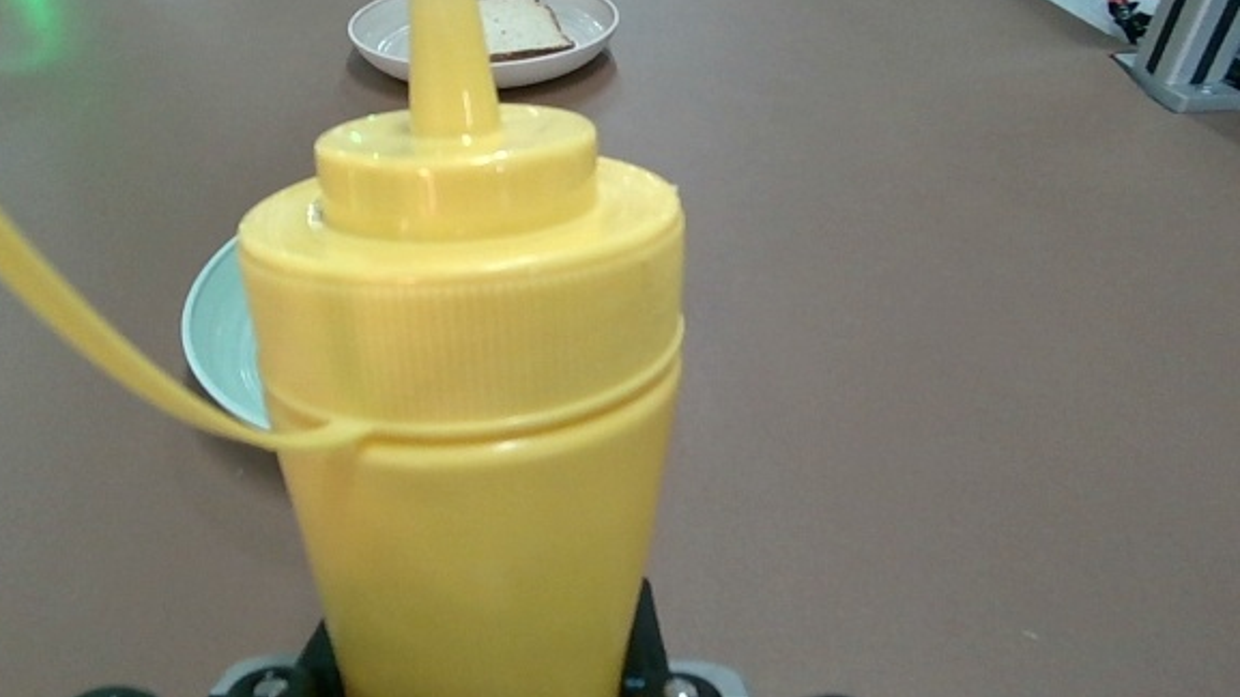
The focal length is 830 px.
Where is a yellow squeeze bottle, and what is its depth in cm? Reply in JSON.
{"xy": [463, 295], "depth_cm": 8.0}
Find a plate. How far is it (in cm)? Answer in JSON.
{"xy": [377, 29], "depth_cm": 62.6}
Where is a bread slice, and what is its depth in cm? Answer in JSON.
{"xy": [521, 26], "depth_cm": 61.8}
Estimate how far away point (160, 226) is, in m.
0.43
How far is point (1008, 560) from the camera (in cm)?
26.3
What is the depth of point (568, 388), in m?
0.09
